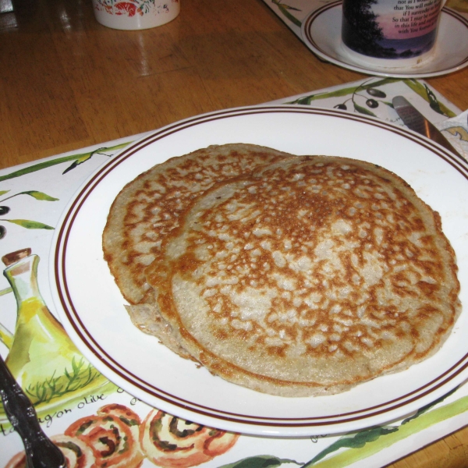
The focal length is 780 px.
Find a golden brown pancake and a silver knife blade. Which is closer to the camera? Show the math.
Golden brown pancake: at (306, 278), depth ≈ 43.3 cm
Silver knife blade: at (420, 122), depth ≈ 58.4 cm
Depths: 43.3 < 58.4
Closer: golden brown pancake
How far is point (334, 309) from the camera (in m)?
0.428
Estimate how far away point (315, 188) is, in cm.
46.8
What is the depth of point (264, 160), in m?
0.515
